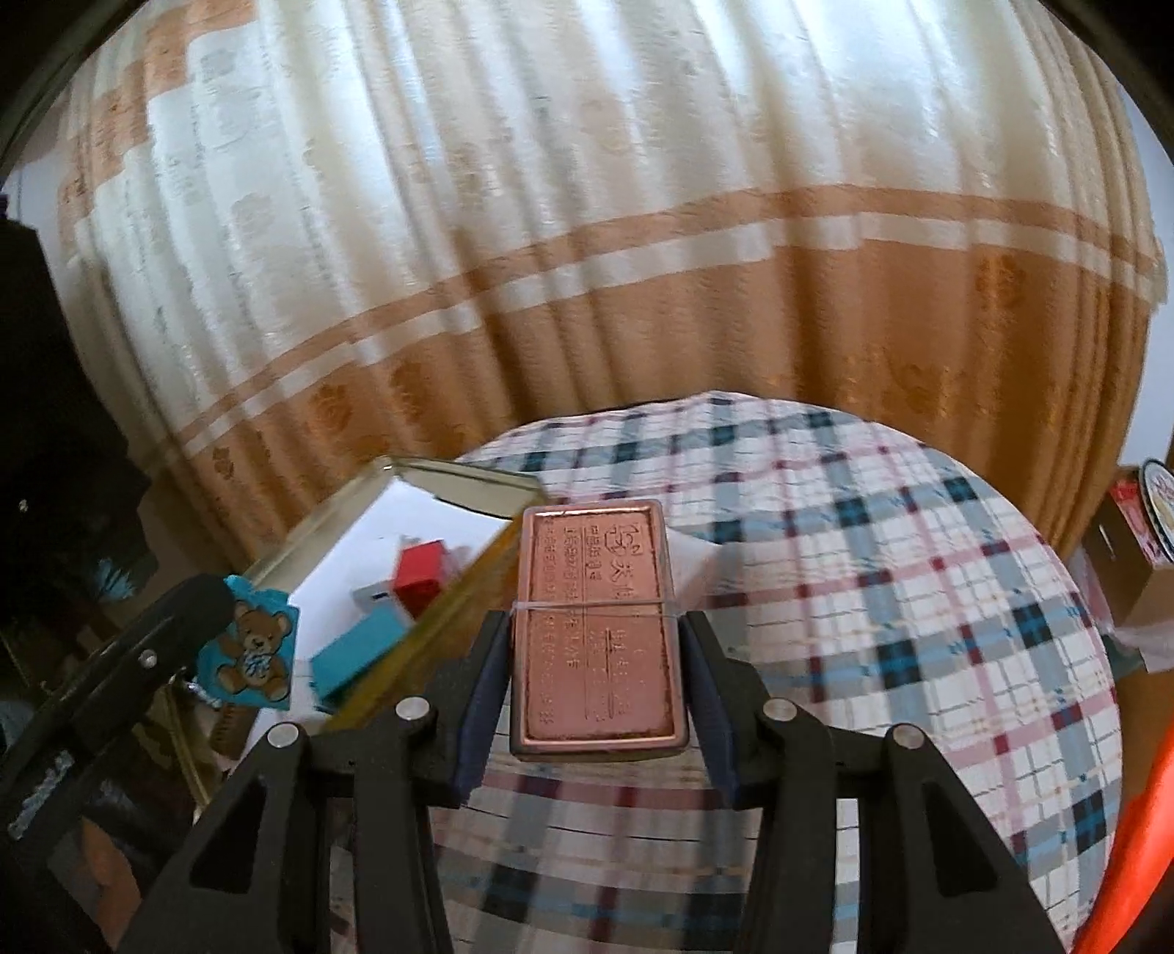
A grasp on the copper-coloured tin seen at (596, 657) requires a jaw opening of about 4.1 centimetres.
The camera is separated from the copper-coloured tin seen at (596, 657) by 10.5 centimetres.
